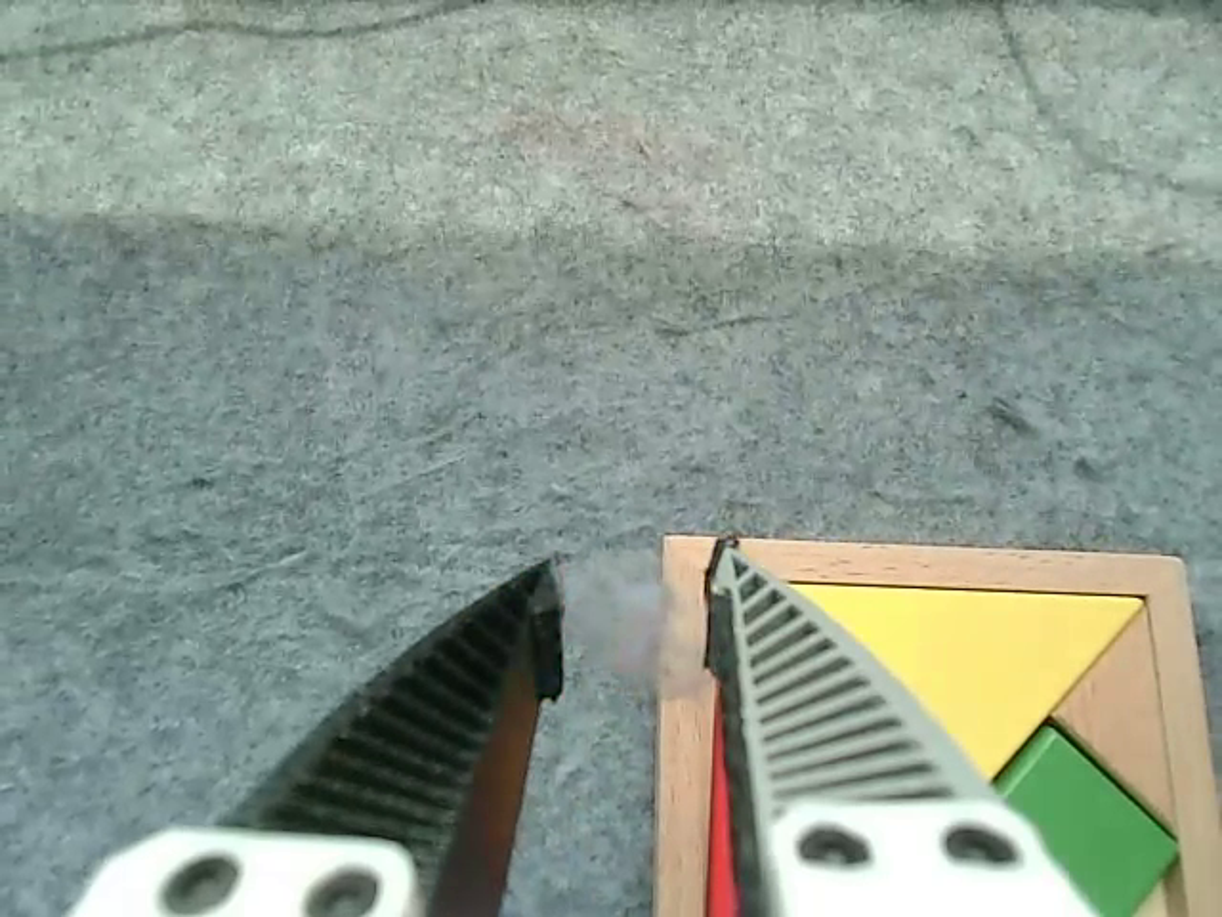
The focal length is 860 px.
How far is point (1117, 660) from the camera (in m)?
0.19
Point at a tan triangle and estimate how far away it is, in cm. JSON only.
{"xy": [1110, 711], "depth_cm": 18.8}
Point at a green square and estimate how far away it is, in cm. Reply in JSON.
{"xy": [1100, 835], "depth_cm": 18.0}
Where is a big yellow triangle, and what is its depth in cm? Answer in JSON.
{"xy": [990, 660], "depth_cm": 19.0}
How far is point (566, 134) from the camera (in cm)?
23.9
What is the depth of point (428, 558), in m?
0.20
